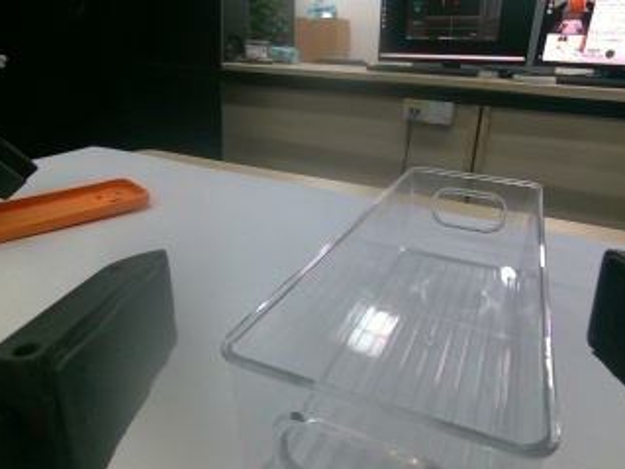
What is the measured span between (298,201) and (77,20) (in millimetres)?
1388

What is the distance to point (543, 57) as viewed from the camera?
4.954 ft

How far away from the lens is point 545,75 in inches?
59.85

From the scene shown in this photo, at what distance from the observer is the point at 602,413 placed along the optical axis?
203 millimetres

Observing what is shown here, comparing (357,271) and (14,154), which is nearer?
(357,271)

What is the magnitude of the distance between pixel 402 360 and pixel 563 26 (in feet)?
5.507

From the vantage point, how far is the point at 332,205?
1.532 ft

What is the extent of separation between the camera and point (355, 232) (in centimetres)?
23.5

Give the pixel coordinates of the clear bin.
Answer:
(418, 316)

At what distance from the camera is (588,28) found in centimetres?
140.5

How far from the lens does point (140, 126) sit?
158.9 centimetres

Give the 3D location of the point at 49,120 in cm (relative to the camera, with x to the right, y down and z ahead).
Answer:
(-83.8, -36.4, 141.6)

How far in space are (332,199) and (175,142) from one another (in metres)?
1.215

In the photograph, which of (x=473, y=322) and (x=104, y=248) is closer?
(x=473, y=322)

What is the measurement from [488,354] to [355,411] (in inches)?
6.17

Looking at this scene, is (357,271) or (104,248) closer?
(357,271)

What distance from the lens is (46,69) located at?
1.377 m

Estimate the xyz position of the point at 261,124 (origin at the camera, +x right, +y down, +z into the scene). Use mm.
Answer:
(-205, -450, 1763)
